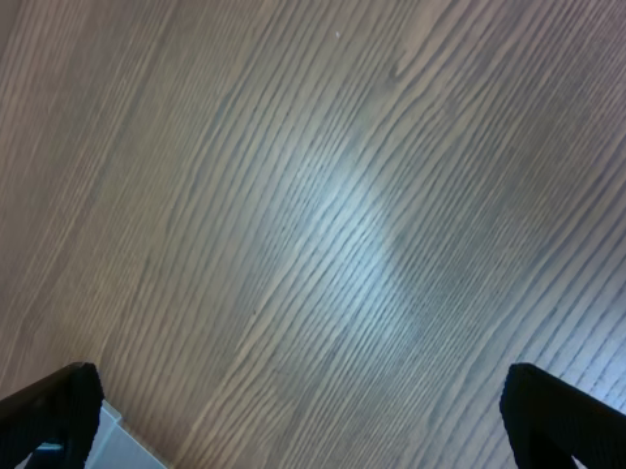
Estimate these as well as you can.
Query: Between pixel column 204, row 220 and pixel column 437, row 170, which is nearer the lens?
Result: pixel column 437, row 170
Query: Which is farther out, pixel column 601, row 86 or pixel column 205, row 172?
Result: pixel column 205, row 172
Query: Which would the camera see as farther away: pixel column 377, row 435 or pixel column 34, row 249?
Result: pixel column 34, row 249
Query: What's the camera depth reading for pixel column 327, row 82? In centimetres, please. Number only.
Result: 34.3
Query: Pixel column 377, row 435 from pixel column 601, row 86, distance? In centimetres, please. Number only.
Result: 31.1
Query: Length of the straight line joining pixel column 327, row 82 and pixel column 205, row 172? In centimetres, please. Number only.
Result: 13.2
